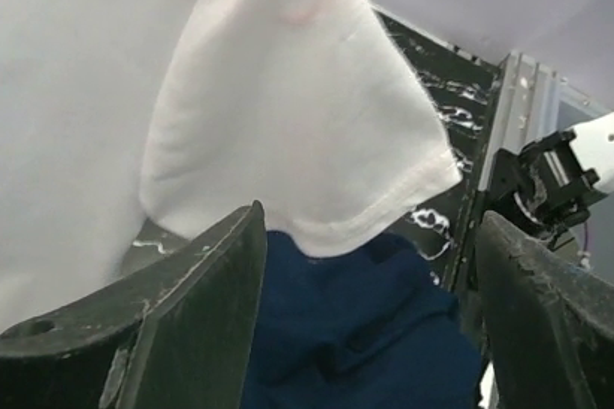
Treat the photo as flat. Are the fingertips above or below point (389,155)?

below

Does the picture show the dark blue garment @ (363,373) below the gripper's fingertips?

yes

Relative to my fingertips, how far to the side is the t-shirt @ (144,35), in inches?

3.2 in left

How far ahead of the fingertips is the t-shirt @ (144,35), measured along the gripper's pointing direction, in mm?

about 82 mm

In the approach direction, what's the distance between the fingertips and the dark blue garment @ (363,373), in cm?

about 7.6 cm

